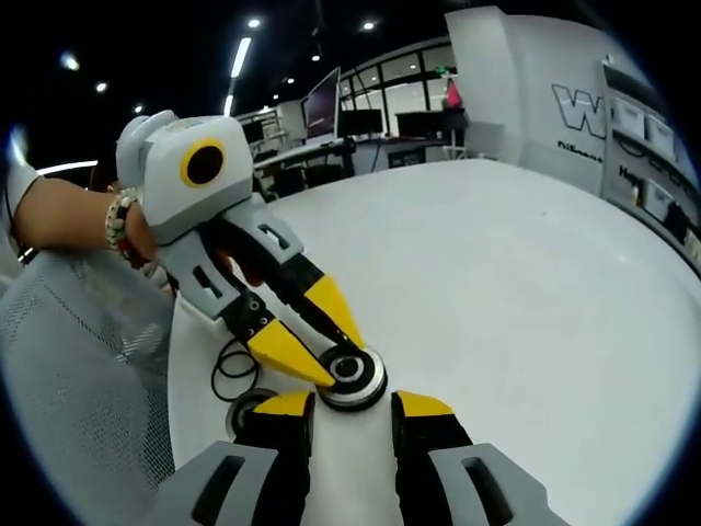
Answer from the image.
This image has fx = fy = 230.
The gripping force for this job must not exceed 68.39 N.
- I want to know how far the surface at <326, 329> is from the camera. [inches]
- Approx. 5.4 in.
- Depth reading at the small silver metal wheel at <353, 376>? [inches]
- Approx. 4.8 in.
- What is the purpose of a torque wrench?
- A torque wrench is used to tighten a fastener to a specified torque.
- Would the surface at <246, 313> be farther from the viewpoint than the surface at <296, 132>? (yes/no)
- No.
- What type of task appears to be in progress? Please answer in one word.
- Assembly
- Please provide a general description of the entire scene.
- A person's arm, with a bracelet at the wrist, is beside a grey and white hand-held gripper whose yellow-tipped fingers are at a round metal and black part on a white table. Thin black loops and another round part lie nearby, and the fingers of a second gripper appear at the bottom of the view. The background shows an indoor workspace with monitors, desks and shelves.
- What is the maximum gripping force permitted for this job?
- The maximum permitted gripping force is 68.39 N.
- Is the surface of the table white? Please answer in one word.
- Yes
